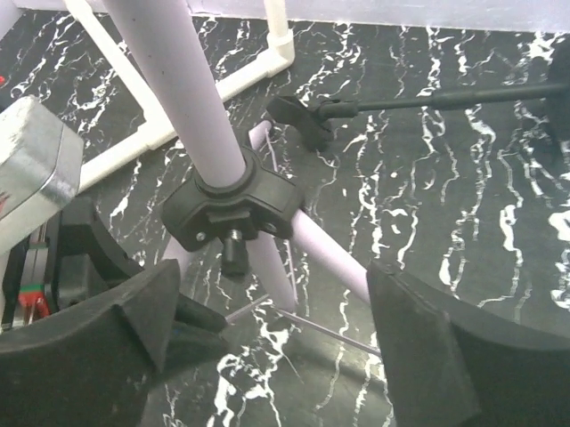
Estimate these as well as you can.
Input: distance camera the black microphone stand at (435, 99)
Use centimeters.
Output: around 41.0 cm
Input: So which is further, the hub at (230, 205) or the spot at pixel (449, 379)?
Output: the hub at (230, 205)
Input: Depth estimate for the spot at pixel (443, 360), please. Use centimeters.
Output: around 8.3 cm
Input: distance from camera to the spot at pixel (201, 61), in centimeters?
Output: around 11.3 cm
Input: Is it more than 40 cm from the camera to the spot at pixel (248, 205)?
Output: no
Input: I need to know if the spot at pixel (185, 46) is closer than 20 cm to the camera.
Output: yes
